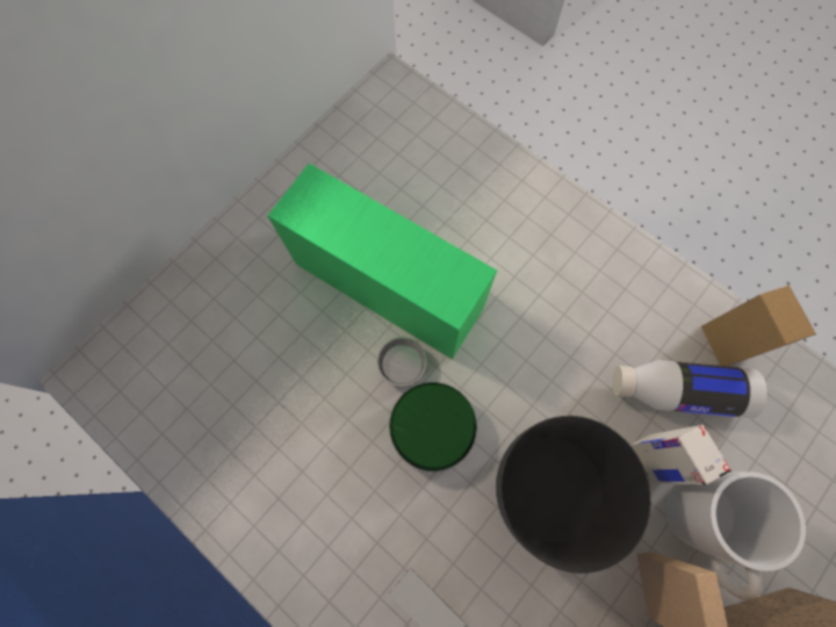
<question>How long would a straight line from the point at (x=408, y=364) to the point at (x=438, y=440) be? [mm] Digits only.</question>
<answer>91</answer>
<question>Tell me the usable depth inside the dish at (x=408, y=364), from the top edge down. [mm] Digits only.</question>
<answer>15</answer>
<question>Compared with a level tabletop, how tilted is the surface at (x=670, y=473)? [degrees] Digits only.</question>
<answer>90</answer>
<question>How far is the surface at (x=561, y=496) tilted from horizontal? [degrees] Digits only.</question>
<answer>0</answer>
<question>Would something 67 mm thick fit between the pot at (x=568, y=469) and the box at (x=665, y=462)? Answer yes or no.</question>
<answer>no</answer>
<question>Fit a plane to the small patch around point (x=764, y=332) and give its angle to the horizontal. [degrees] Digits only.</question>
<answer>90</answer>
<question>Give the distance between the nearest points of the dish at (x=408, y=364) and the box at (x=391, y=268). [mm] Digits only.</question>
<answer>7</answer>
